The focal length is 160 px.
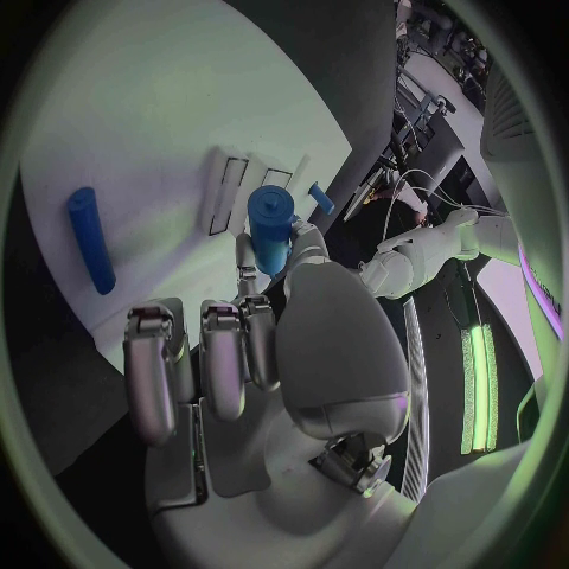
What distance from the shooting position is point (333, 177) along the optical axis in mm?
280

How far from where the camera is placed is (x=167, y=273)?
4.70 inches

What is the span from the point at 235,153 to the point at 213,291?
0.514 feet

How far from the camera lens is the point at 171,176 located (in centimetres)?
7.3

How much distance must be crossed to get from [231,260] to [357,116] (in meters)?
0.260

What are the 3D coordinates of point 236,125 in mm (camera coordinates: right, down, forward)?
(-28, -83, 82)

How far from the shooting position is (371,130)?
0.844 ft

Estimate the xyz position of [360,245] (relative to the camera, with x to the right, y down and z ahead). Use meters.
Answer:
(1.435, -0.543, 2.604)

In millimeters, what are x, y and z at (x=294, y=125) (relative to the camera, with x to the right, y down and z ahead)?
(13, -115, 117)

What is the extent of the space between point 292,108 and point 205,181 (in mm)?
85

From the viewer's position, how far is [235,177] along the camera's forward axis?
9.9cm

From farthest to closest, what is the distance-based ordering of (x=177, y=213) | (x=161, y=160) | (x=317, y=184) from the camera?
(x=317, y=184) → (x=177, y=213) → (x=161, y=160)

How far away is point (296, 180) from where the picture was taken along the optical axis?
0.183 meters

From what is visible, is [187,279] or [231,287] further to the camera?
[231,287]

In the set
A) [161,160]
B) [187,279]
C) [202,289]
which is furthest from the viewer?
[202,289]

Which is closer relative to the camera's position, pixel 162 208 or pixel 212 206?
pixel 162 208

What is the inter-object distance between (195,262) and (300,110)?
150 millimetres

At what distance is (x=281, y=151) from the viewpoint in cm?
13.1

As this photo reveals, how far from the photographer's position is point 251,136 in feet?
0.320

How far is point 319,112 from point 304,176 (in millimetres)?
70

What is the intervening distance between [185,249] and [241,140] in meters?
0.084

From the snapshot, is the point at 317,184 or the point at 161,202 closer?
the point at 161,202

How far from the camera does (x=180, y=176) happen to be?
0.255 feet
